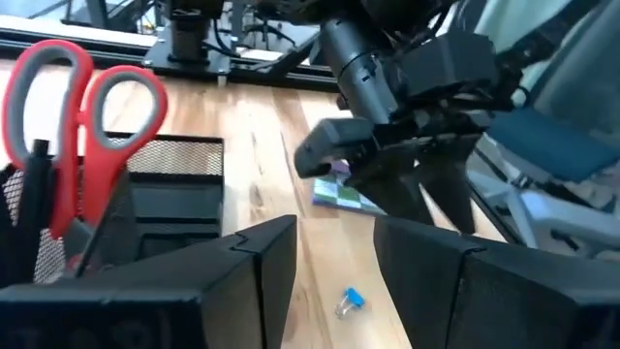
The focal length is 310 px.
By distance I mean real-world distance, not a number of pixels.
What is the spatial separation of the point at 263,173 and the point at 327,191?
7.5cm

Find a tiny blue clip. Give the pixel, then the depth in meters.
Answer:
[350, 302], 0.243 meters

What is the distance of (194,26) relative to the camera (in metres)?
0.464

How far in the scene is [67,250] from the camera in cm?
15.8

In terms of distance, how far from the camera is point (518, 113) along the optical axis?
5.049 feet

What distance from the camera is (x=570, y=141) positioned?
139.4 cm

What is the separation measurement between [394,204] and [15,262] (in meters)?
0.213

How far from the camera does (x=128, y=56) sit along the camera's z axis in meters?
0.482

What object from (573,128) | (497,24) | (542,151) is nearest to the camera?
(542,151)

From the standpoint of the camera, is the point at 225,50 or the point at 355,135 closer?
the point at 355,135

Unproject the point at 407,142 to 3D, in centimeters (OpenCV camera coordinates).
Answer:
(6.3, -2.3, 20.9)

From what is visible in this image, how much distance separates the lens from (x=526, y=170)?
1429mm

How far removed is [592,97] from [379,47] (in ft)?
5.925

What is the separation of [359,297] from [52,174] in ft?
0.689

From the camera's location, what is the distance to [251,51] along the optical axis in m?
0.585

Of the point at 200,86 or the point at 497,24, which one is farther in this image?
the point at 497,24

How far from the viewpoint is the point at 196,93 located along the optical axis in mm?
464

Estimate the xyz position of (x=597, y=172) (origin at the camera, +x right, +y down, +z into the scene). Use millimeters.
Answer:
(1161, -20, 1263)
